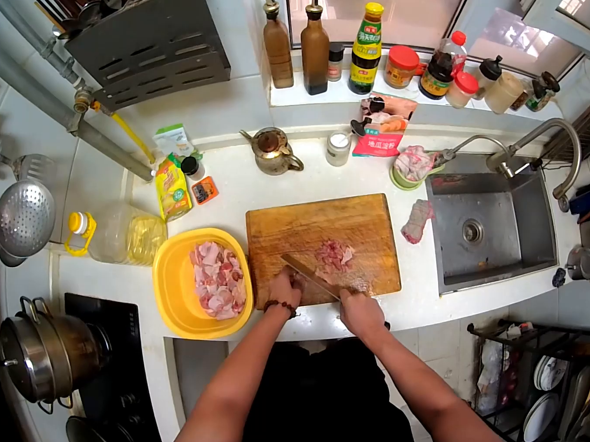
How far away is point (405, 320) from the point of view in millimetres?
659

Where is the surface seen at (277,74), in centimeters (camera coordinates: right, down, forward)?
(-4.8, -36.7, 59.8)

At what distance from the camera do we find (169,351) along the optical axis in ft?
2.337

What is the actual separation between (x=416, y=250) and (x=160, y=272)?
70.4 centimetres

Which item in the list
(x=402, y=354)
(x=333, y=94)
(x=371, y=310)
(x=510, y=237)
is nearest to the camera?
(x=402, y=354)

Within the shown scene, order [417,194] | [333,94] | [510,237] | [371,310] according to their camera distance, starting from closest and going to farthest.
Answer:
[371,310]
[333,94]
[417,194]
[510,237]

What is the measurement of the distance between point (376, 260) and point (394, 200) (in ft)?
0.607

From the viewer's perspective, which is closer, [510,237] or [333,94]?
[333,94]

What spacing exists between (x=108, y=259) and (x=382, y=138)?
0.772m

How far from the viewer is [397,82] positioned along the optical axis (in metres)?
0.598

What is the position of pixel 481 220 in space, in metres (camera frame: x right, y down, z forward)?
(0.745, 0.000, 0.887)

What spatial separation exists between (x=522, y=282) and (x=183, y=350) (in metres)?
1.142

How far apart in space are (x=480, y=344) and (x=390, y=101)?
1415 mm

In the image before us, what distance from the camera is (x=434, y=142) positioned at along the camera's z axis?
744mm

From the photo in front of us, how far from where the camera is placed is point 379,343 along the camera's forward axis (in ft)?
1.541

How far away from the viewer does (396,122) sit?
0.641m

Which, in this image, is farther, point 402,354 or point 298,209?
point 298,209

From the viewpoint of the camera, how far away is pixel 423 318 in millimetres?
650

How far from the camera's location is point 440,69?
1.669 feet

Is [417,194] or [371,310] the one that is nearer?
[371,310]

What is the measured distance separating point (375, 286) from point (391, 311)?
95 millimetres

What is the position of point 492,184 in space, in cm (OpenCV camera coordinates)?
(76.4, -14.3, 82.8)

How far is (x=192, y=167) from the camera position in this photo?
0.733 meters
